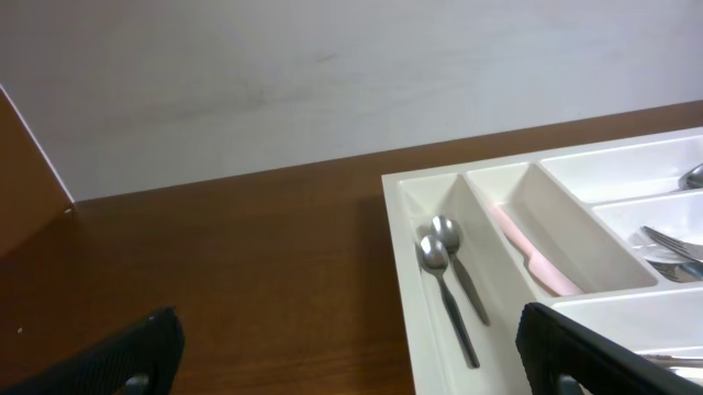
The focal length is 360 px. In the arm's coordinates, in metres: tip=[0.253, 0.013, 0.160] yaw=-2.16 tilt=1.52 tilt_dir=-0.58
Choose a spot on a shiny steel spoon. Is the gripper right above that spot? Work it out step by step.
Shiny steel spoon: at (435, 257)
Going straight down, the gripper lands: below the picture
Error right in the picture ≈ 0.056 m
Error up in the picture ≈ 0.206 m
Picture right, in the arm's axes = (cos(yaw), sin(yaw)) = (cos(-2.16), sin(-2.16)) = (-0.556, -0.831)
Picture up, in the arm's axes = (-sin(yaw), cos(yaw)) = (0.831, -0.556)
Move = error right × picture right + error up × picture up = 0.056 × (-0.556, -0.831) + 0.206 × (0.831, -0.556) = (0.140, -0.161) m
New position = tip + move = (0.253, 0.013) + (0.140, -0.161) = (0.393, -0.148) m
Distance to move = √(0.140² + (-0.161)²) = 0.213 m
Lined up (within 0.02 m)? 0.213 ≥ 0.02, so no
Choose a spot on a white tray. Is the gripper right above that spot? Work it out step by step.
White tray: at (582, 185)
Going straight down, the gripper lands: below the picture
Error right in the picture ≈ 0.245 m
Error up in the picture ≈ 0.302 m
Picture right, in the arm's axes = (cos(yaw), sin(yaw)) = (cos(-2.16), sin(-2.16)) = (-0.556, -0.831)
Picture up, in the arm's axes = (-sin(yaw), cos(yaw)) = (0.831, -0.556)
Move = error right × picture right + error up × picture up = 0.245 × (-0.556, -0.831) + 0.302 × (0.831, -0.556) = (0.115, -0.372) m
New position = tip + move = (0.253, 0.013) + (0.115, -0.372) = (0.368, -0.359) m
Distance to move = √(0.115² + (-0.372)²) = 0.389 m
Lined up (within 0.02 m)? 0.389 ≥ 0.02, so no
